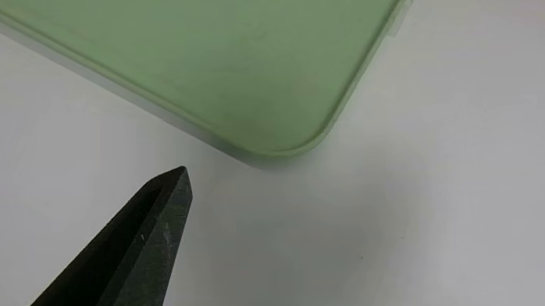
The depth of point (398, 3) is 31 cm.
As the crow flies, point (182, 129) to point (86, 131) is 5 cm.
The camera is separated from point (280, 276) by 26 cm.
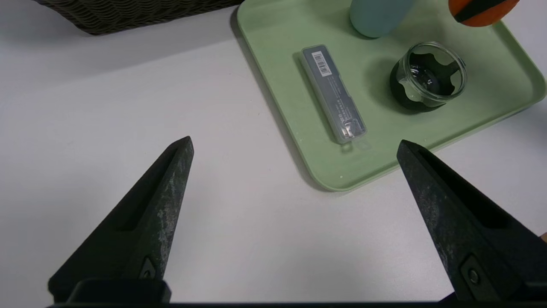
The depth of point (311, 89) is 33 cm.
As the crow flies, point (311, 89) to point (305, 256) is 19 cm.
The camera is separated from point (147, 229) by 8 cm.
